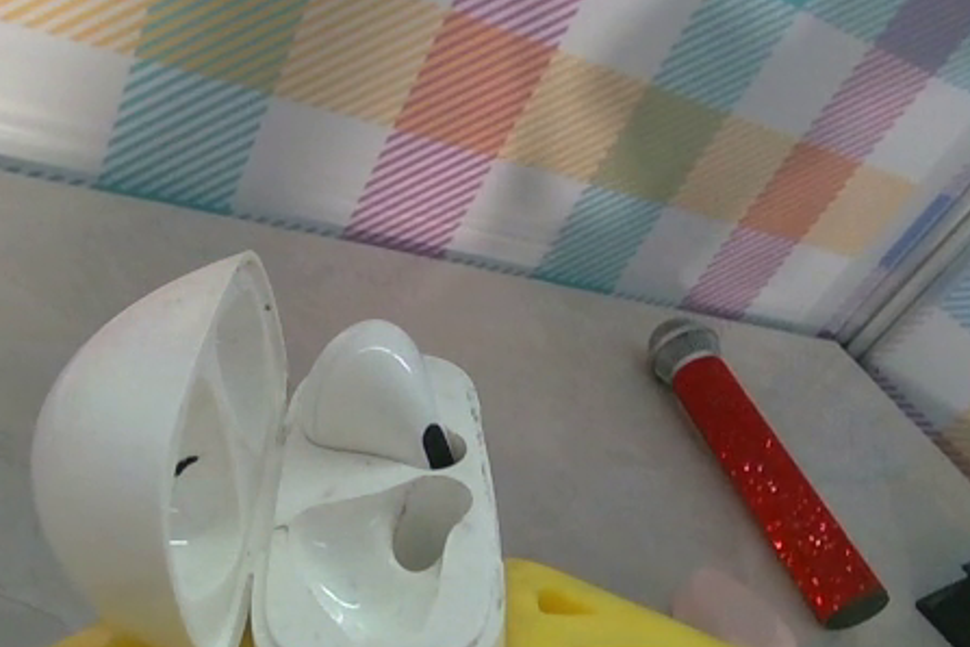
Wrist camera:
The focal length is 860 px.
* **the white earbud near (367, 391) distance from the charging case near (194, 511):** 21 mm
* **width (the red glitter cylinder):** 39 mm
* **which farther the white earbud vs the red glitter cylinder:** the red glitter cylinder
